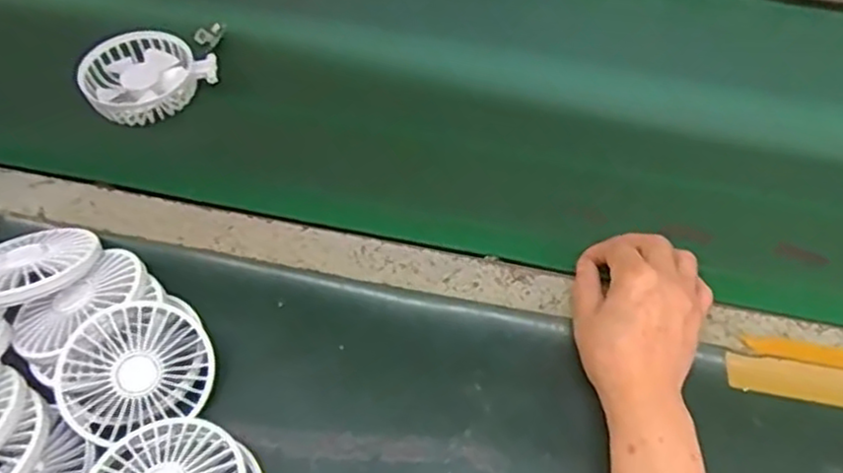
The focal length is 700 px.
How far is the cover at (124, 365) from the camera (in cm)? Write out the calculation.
Edge pixels: (53, 375), (215, 375)
True size ≈ 10.2 cm
Size in pixels = 215 - 53 = 162 px
Depth = focal length * true size / size in pixels = 700 * 10.2 / 162 = 44.1 cm
